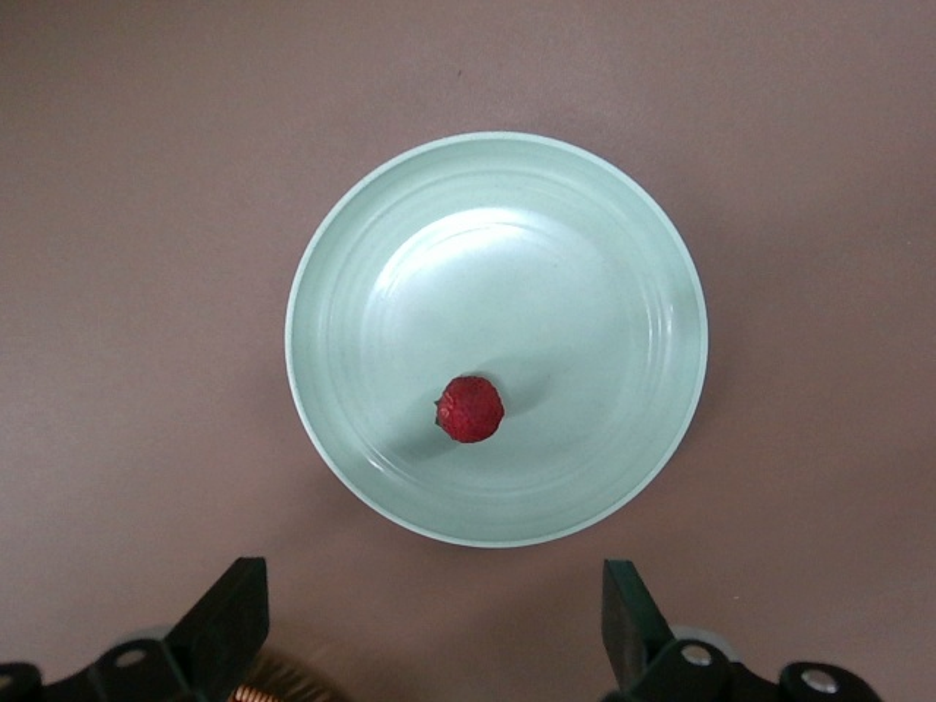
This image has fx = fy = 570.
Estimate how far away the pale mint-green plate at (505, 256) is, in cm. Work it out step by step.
Physical span ≈ 19.8 cm
Edges: (285, 340), (707, 340)
Span in the image = 707 - 285 = 422 px
Depth = focal length * physical span / span in the image = 570 * 19.8 / 422 = 26.7 cm
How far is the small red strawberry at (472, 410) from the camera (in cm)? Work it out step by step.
Physical span ≈ 3.1 cm
Edges: (447, 386), (494, 432)
Span in the image = sqrt((494 - 447)^2 + (432 - 386)^2) = 66 px
Depth = focal length * physical span / span in the image = 570 * 3.1 / 66 = 26.8 cm
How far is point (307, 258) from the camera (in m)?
0.26
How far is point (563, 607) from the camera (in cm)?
31.5
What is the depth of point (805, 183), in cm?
27.3
